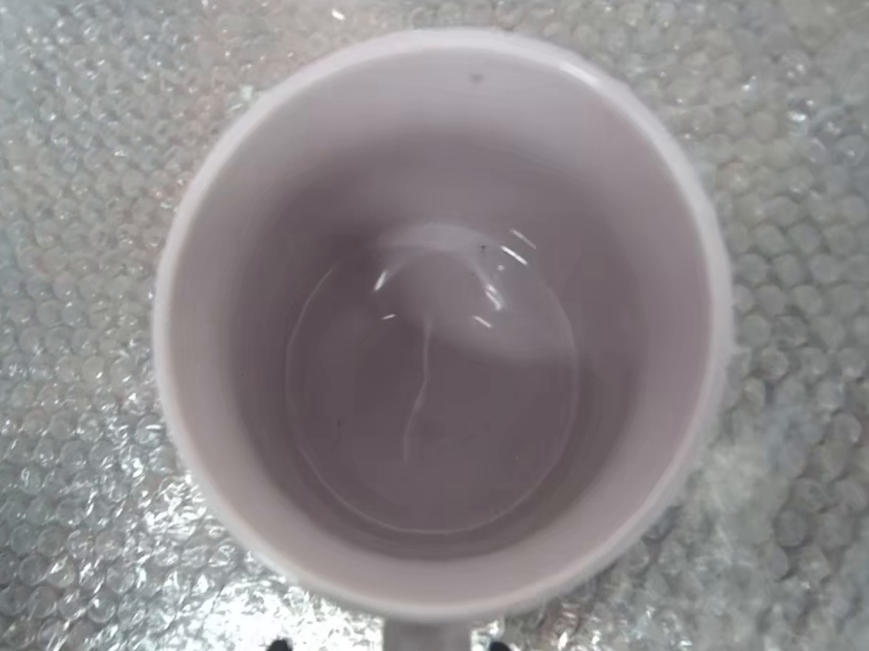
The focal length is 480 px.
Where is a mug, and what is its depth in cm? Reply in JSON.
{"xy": [444, 282], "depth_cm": 14.0}
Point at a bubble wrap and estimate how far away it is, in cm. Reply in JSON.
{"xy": [827, 644], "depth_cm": 14.2}
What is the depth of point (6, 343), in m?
0.177
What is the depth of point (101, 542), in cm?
16.6
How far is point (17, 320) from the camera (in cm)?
17.7
